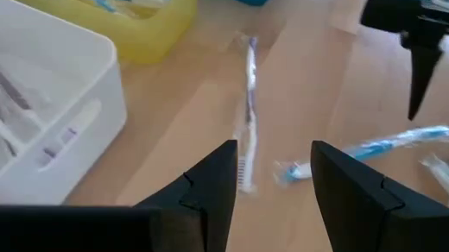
Query: In this wrist-cam shot, is the white bin near <39, 110> on the left or the right side of the fingers?
Result: left
Query: Estimate how much forward motion is left before the fingertips draw even with the white bin near <39, 110>. (in centimetres)
Result: 12.3 cm
Query: Relative to the gripper, how far over to the left or right is the pink-white toothbrush near <249, 110>? (in centimetres)
Result: left by 0.8 cm
